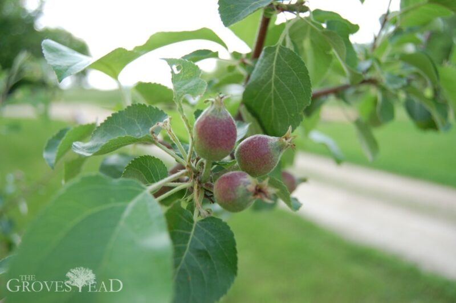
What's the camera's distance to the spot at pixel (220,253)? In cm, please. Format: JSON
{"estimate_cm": 24.7}
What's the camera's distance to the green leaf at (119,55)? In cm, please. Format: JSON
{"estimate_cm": 30.2}
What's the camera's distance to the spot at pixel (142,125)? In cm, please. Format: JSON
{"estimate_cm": 27.4}
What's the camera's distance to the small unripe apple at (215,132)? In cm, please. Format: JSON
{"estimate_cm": 23.7}
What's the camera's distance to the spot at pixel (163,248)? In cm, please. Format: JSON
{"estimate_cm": 19.8}
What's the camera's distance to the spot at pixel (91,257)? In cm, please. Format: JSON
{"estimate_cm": 19.7}
